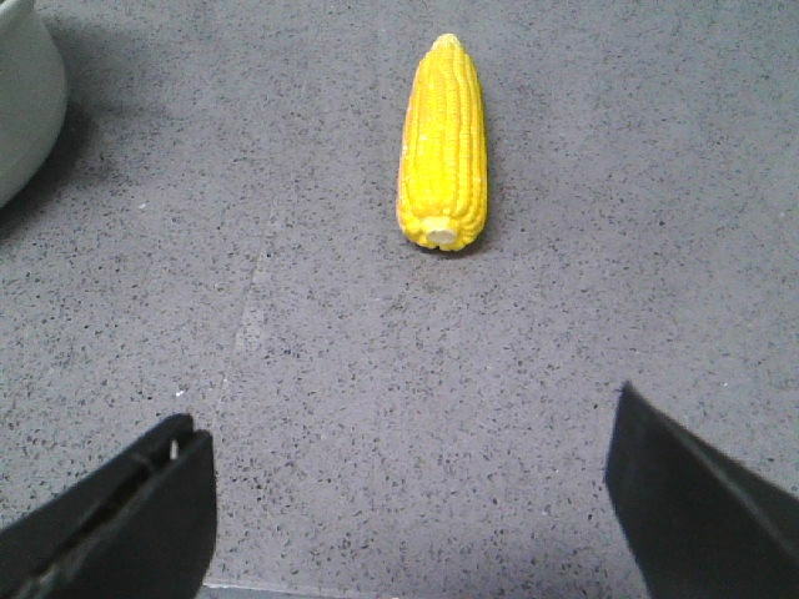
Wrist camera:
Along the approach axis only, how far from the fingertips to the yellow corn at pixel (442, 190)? 22.9 cm ahead.
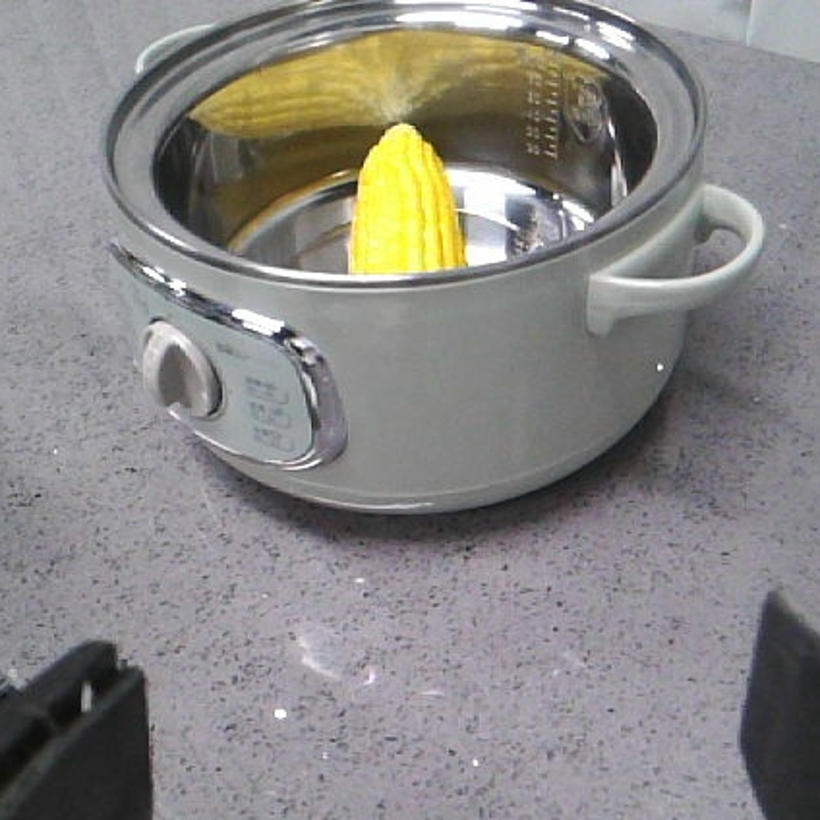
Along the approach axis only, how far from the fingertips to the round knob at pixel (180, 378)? 24.3 cm ahead.
